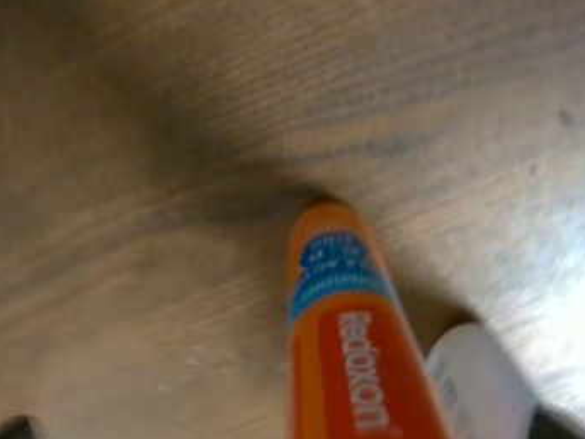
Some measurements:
- pixel (298, 254) depth (from camera): 16.3 cm
- Distance (pixel (521, 300), pixel (456, 16)): 9.8 cm
- true distance pixel (357, 130) to pixel (573, 281): 9.2 cm
- pixel (19, 148) depth: 17.9 cm
